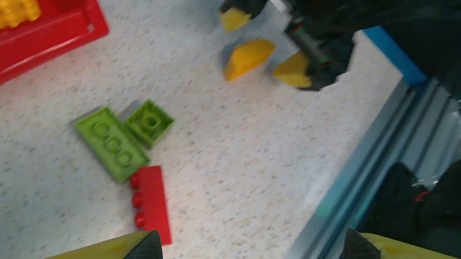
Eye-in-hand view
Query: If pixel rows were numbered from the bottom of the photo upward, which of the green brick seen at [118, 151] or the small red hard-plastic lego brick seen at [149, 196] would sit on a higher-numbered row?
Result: the green brick
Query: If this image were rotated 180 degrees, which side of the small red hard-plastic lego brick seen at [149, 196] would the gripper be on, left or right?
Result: left
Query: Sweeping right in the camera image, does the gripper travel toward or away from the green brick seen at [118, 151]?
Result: away from
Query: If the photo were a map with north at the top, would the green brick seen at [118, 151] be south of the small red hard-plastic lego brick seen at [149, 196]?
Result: no
